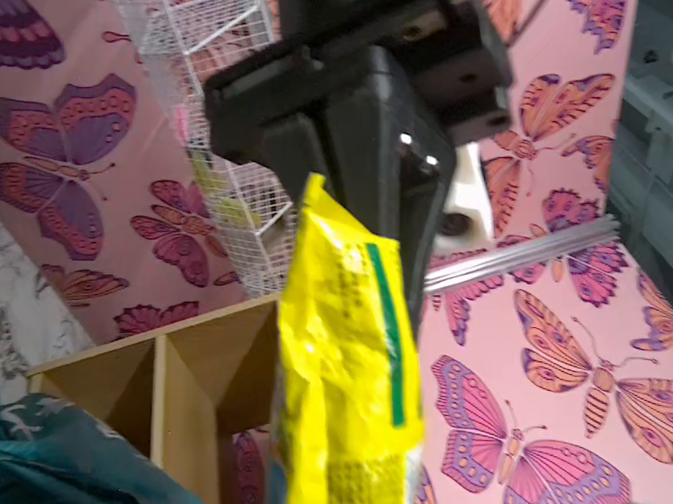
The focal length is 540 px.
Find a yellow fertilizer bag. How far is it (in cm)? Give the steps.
Pixel: (349, 406)
Opposite edges: (272, 447), (420, 456)
Size in the image = sqrt((420 - 272)^2 + (456 - 447)^2) = 148 px
Physical size ≈ 3.8 cm
Depth = focal length * physical size / size in the image = 540 * 3.8 / 148 = 13.9 cm
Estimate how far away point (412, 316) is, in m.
0.173
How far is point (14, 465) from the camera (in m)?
0.224
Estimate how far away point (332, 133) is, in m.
0.157
